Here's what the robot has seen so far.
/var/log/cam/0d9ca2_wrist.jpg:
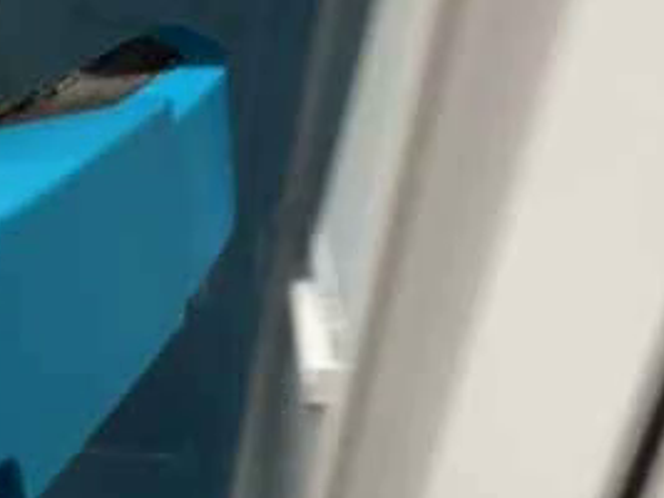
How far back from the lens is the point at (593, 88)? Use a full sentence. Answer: The estimated depth of the point at (593, 88) from the camera is 0.120 m.
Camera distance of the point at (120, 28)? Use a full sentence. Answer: The scene depth at the point at (120, 28) is 0.332 m.
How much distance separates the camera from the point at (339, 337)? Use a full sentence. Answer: The camera sees the point at (339, 337) at a depth of 0.154 m.
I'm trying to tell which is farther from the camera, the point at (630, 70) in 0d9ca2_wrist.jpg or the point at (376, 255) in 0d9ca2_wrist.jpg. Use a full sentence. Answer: Of the point at (630, 70) in 0d9ca2_wrist.jpg and the point at (376, 255) in 0d9ca2_wrist.jpg, the one with the larger depth is the point at (376, 255) in 0d9ca2_wrist.jpg.
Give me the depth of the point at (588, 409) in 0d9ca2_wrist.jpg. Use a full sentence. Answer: The point at (588, 409) in 0d9ca2_wrist.jpg sits 0.121 m from the camera.
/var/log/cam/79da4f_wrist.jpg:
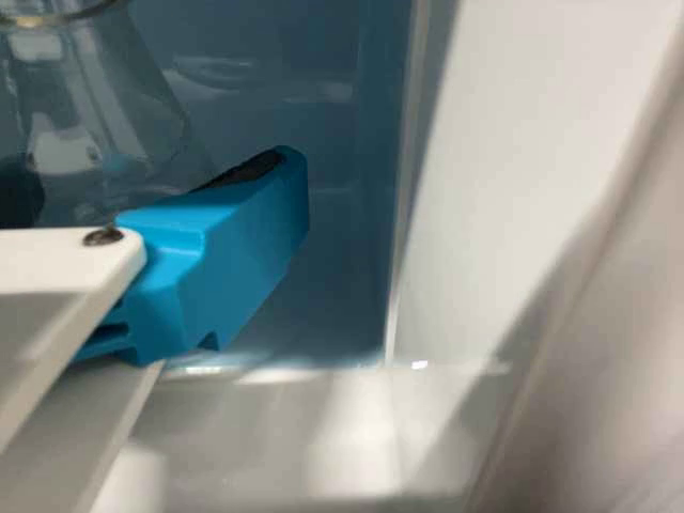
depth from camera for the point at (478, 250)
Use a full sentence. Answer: Seen from the camera, the point at (478, 250) lies at a depth of 0.076 m.
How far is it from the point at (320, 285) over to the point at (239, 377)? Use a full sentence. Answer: The point at (320, 285) and the point at (239, 377) sit about 0.059 m from each other.
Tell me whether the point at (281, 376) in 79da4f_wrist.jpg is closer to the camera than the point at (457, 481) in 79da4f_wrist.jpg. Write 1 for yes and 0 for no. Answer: 0
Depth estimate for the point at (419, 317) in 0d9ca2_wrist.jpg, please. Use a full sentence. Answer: From where the picture was taken, the point at (419, 317) in 0d9ca2_wrist.jpg is about 0.143 m away.
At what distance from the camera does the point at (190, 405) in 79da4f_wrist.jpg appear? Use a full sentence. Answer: The point at (190, 405) in 79da4f_wrist.jpg sits 0.183 m from the camera.
